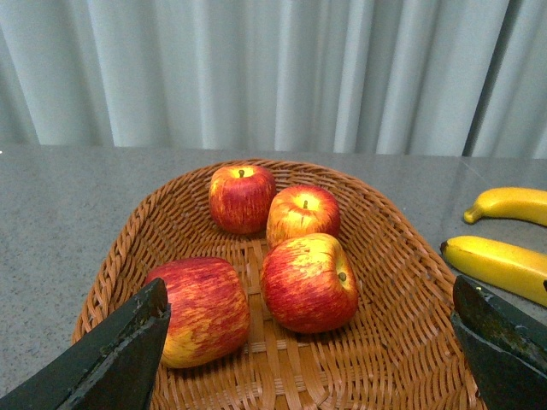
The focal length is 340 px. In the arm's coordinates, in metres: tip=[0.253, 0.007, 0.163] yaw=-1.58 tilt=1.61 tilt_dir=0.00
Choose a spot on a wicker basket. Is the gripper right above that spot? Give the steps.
Wicker basket: at (402, 221)
Where the gripper would land: below the image
Error right in the image ≈ 0.104 m
Error up in the image ≈ 0.173 m
Image right, in the arm's axes = (cos(yaw), sin(yaw)) = (cos(-1.58), sin(-1.58)) = (-0.009, -1.000)
Image up, in the arm's axes = (-sin(yaw), cos(yaw)) = (1.000, -0.009)
Move = error right × image right + error up × image up = 0.104 × (-0.009, -1.000) + 0.173 × (1.000, -0.009) = (0.172, -0.106) m
New position = tip + move = (0.253, 0.007) + (0.172, -0.106) = (0.425, -0.099) m
Distance to move = √(0.172² + (-0.106)²) = 0.202 m
Lined up (within 0.02 m)? 0.202 ≥ 0.02, so no
